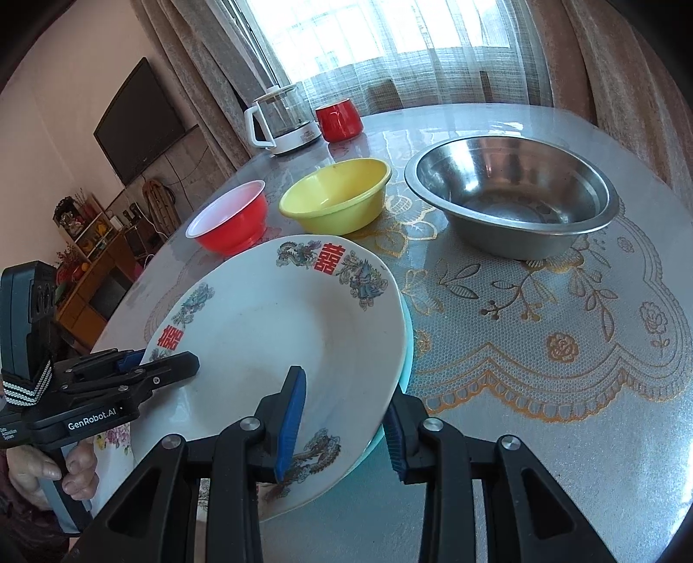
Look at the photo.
depth to the surface at 533,319 ... 13.2 cm
distance between the surface at 490,169 and the surface at 132,406 ... 32.9 cm
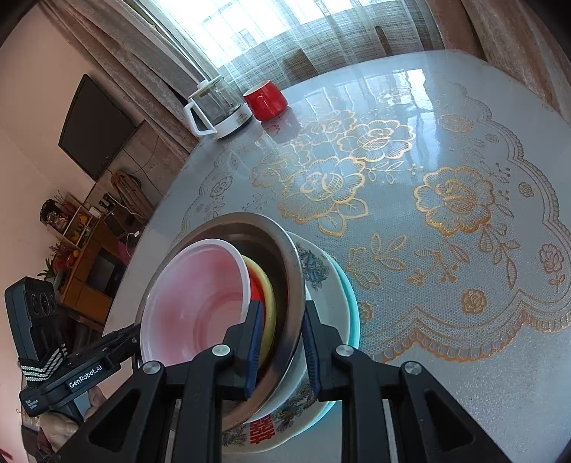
depth to the surface at 414,172 ... 21.8 cm
distance between the surface at 297,92 and the surface at 336,108 ... 25.0 cm
